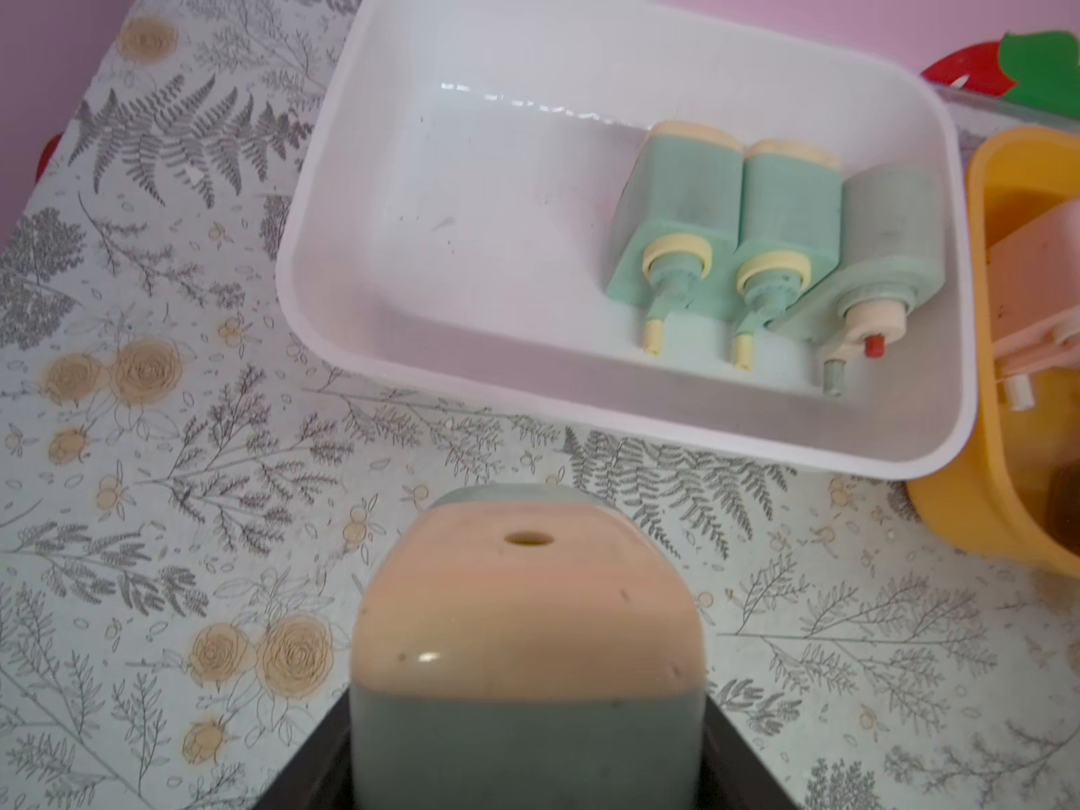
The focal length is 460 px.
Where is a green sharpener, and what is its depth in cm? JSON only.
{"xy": [528, 636], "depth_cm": 6.3}
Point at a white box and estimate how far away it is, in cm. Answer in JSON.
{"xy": [312, 211], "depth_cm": 23.5}
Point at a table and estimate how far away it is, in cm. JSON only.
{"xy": [106, 495], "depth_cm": 25.9}
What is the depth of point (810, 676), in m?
0.26
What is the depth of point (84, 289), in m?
0.29
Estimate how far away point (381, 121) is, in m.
0.29
